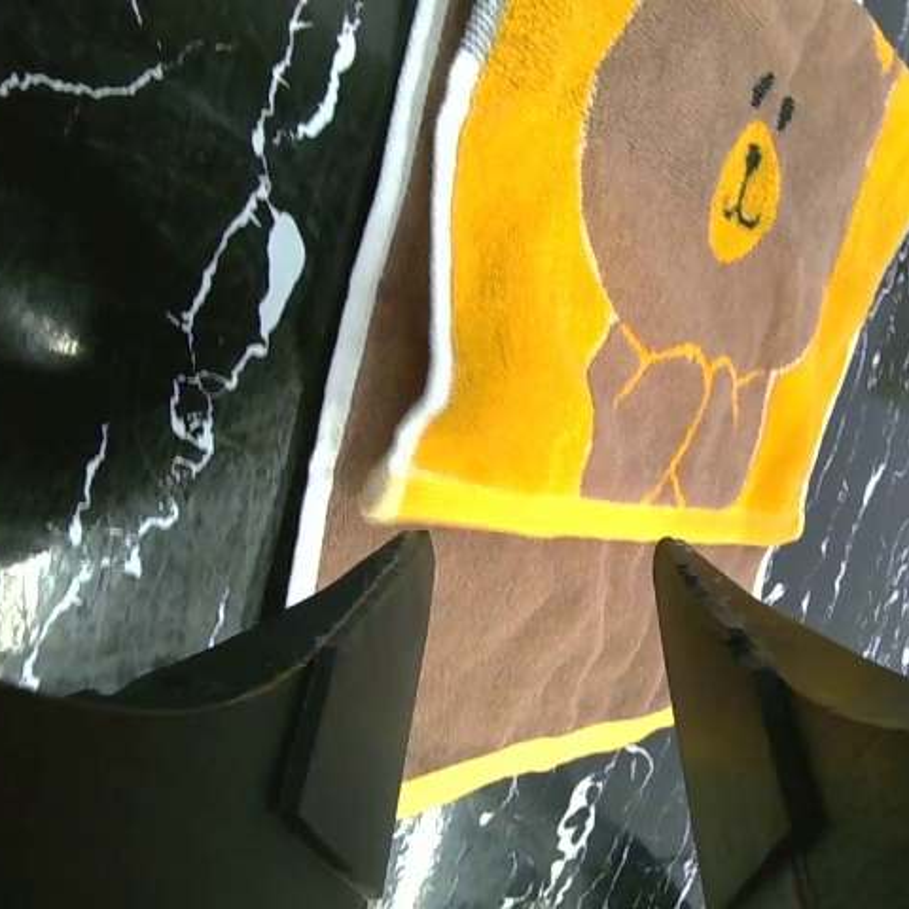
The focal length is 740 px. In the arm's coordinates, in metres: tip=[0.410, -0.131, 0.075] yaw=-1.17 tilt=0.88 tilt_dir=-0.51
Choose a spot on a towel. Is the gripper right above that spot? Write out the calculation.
Towel: pixel (652, 161)
Spot straight below the gripper: (410, 486)
Offset right in the image ~ 0.092 m
Offset up in the image ~ 0.076 m
Image right, in the arm's axes = (cos(yaw), sin(yaw)) = (cos(-1.17), sin(-1.17)) = (0.390, -0.921)
Image up, in the arm's axes = (-sin(yaw), cos(yaw)) = (0.921, 0.390)
Move = offset right * image right + offset up * image up = 0.092 * (0.390, -0.921) + 0.076 * (0.921, 0.390) = (0.106, -0.055) m
New position = tip + move = (0.410, -0.131) + (0.106, -0.055) = (0.516, -0.186) m
Length of the move = sqrt(0.106**2 + (-0.055)**2) = 0.119 m
Lined up (within 0.02 m)? 0.119 >= 0.02, so no
